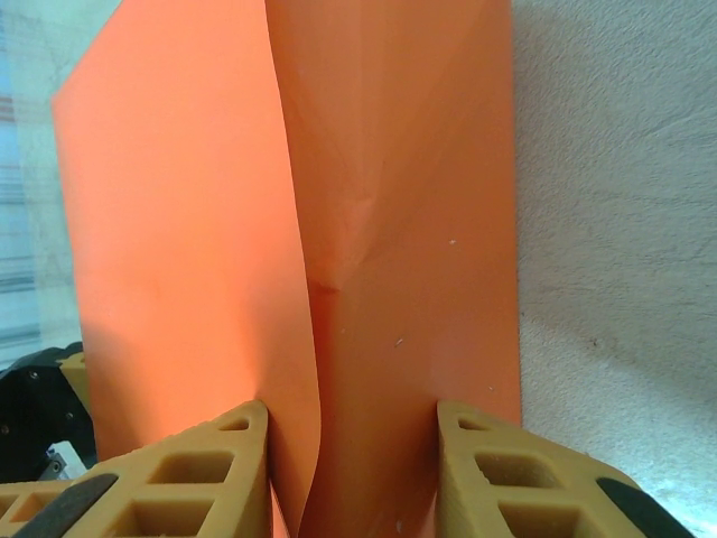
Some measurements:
Operator: Is the paper near <392, 224> less than 2 cm from where the fingers end? (yes/no)
Robot: no
